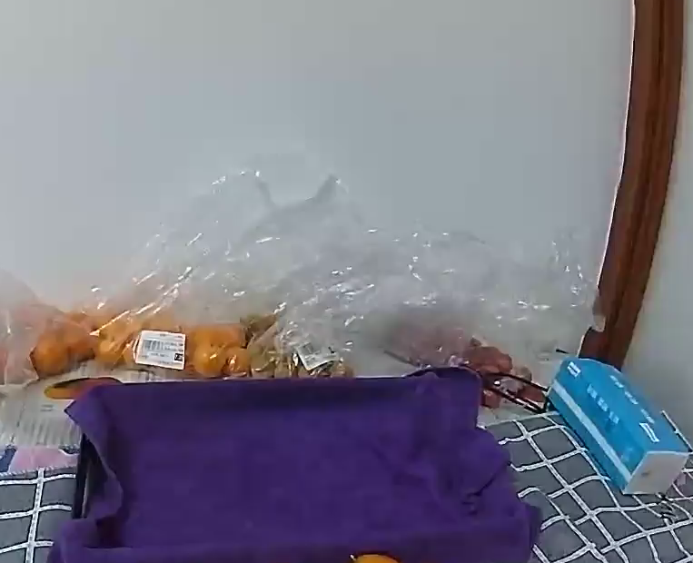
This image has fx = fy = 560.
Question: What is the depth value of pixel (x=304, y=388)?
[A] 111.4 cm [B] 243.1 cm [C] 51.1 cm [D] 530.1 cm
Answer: C

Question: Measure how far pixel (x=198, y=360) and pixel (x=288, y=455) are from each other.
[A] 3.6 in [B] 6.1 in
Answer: B

